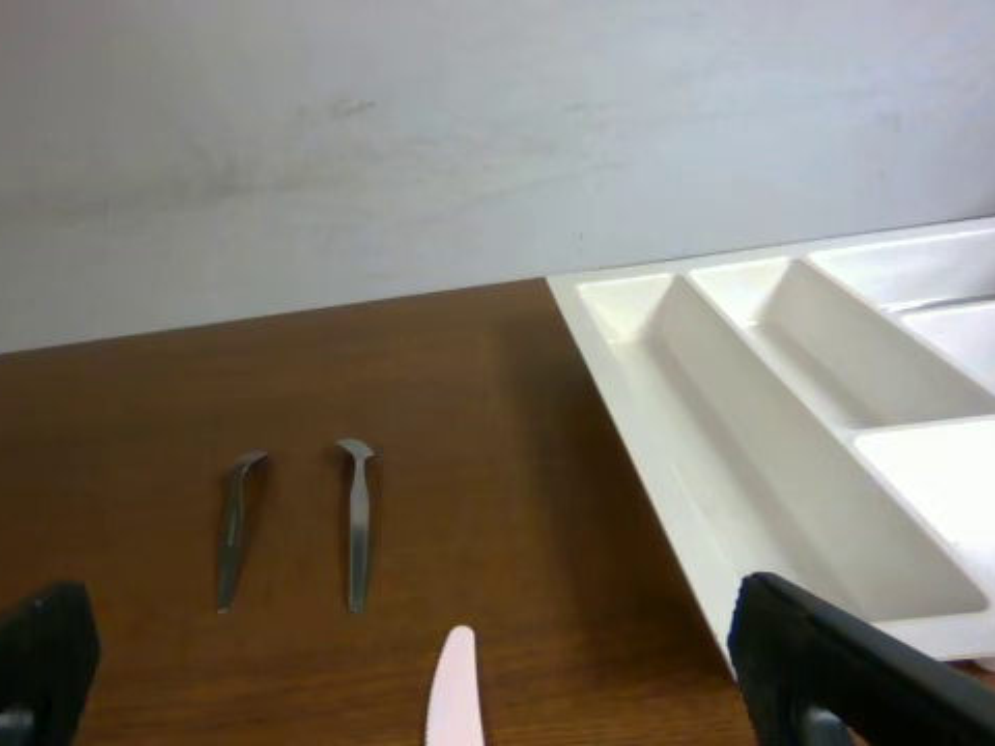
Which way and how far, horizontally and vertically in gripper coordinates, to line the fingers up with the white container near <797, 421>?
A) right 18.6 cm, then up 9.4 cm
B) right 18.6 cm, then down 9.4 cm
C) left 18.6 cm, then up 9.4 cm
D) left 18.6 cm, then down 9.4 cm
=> B) right 18.6 cm, then down 9.4 cm
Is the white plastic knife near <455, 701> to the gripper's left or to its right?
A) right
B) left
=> A) right
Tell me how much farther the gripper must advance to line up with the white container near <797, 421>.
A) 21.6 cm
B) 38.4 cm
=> A) 21.6 cm
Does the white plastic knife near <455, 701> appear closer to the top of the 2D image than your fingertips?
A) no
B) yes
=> A) no
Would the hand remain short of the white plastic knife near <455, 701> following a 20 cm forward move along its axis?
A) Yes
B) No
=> B) No
